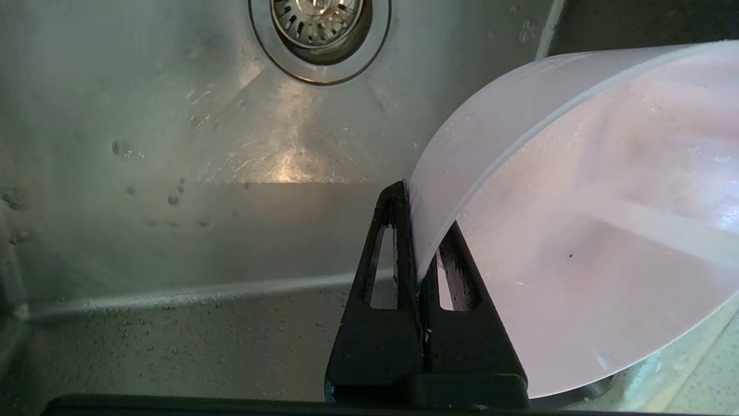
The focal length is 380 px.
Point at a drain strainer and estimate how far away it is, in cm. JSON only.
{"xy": [316, 22], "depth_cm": 30.2}
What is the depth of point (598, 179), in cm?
16.3
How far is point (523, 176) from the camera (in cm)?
16.0
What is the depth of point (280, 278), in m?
0.38
